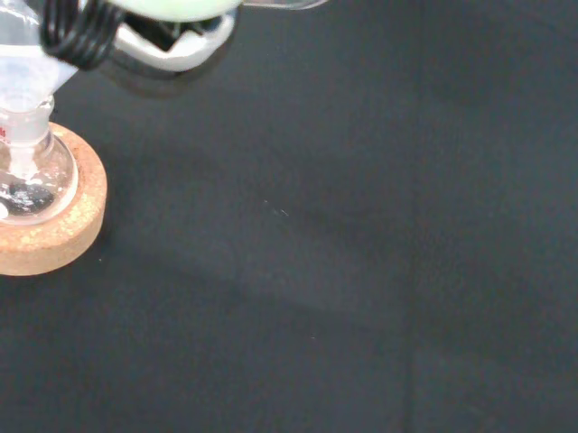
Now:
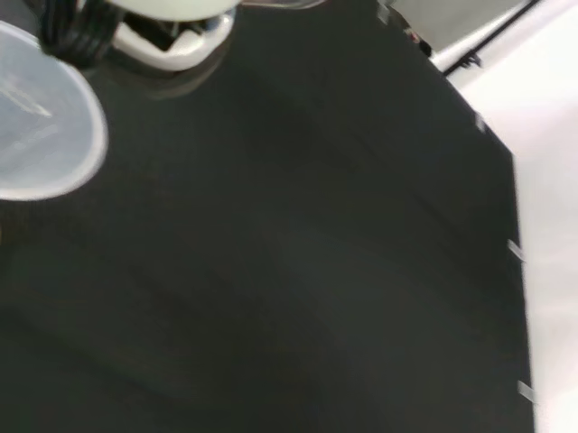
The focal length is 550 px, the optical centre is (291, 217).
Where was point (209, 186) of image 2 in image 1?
[323, 86]
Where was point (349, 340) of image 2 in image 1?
[545, 221]
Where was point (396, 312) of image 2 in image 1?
out of view
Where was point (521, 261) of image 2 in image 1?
out of view
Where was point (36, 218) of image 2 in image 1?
[147, 158]
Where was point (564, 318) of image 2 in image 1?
out of view
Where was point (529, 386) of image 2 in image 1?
out of view
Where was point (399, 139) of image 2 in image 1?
out of view
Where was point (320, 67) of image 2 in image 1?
out of view
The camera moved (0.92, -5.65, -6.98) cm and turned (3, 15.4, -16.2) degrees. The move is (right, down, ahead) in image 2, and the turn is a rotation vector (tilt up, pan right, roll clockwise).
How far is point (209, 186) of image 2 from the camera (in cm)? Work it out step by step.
Same point in image 1: (323, 86)
Lens distortion: small
With the camera's turn undone = (323, 86) rotated by (-3, -15.4, 16.2) degrees = (208, 108)
Disparity in y = 108 − 186 = -78 px
Pixels from centre = 108 − 217 = -109 px
Depth = (focal length × move down − pixels from centre × move ahead) / disparity = (550 × (-5.65) − (-109) × (-6.98)) / (-78) = (-3107.5 − 760.82) / (-78) = -3868.32 / (-78) = 49.6 cm
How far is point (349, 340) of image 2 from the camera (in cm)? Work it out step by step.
Same point in image 1: (545, 221)
Lens distortion: small
With the camera's turn undone = (545, 221) rotated by (-3, -15.4, 16.2) degrees = (370, 294)
Disparity in y = 294 − 340 = -46 px
Pixels from centre = 294 − 217 = 77 px
Depth = (focal length × move down − pixels from centre × move ahead) / disparity = (550 × (-5.65) − 77 × (-6.98)) / (-46) = (-3107.5 − (-537.46)) / (-46) = -2570.04 / (-46) = 55.9 cm
